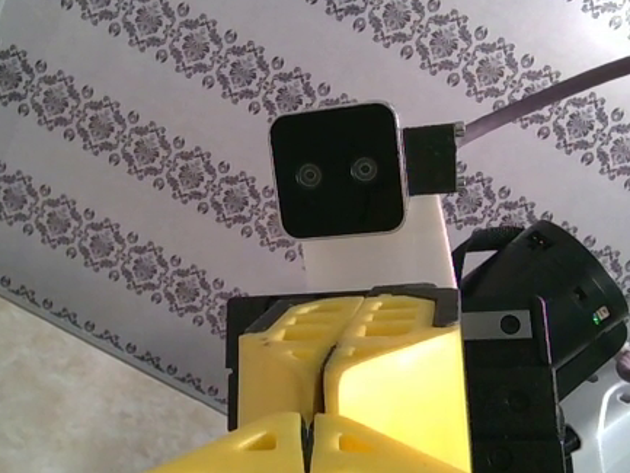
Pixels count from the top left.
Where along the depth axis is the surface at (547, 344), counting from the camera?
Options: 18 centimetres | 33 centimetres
18 centimetres
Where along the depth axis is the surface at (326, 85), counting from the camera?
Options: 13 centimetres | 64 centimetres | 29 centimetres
64 centimetres
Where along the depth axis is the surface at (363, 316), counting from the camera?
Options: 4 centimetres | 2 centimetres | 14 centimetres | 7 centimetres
14 centimetres
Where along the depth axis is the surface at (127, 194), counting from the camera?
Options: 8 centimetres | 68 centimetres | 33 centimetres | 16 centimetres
68 centimetres
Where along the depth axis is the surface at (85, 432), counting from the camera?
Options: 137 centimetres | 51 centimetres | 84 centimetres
51 centimetres
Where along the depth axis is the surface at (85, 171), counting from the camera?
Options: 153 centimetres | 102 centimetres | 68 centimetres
68 centimetres
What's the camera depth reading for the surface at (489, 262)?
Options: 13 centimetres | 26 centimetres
26 centimetres
